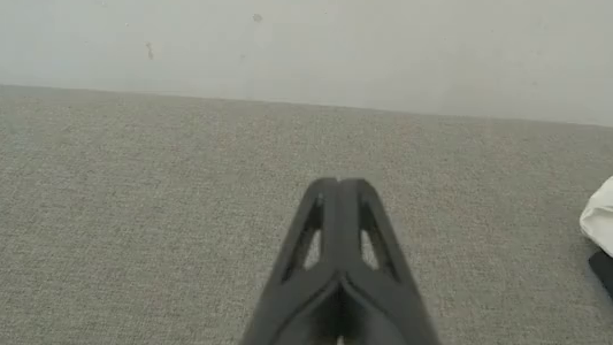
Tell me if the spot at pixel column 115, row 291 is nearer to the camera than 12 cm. no
